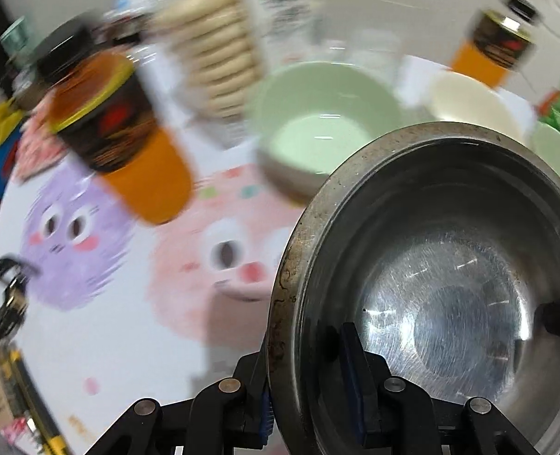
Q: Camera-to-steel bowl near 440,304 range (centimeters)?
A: 12.3
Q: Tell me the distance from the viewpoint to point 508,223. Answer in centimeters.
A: 11.5
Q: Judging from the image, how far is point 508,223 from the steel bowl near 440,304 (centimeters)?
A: 5.8
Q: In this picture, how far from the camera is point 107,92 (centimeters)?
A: 9.0
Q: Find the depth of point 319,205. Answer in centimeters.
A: 8.9
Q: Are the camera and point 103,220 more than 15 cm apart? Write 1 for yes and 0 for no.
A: 1
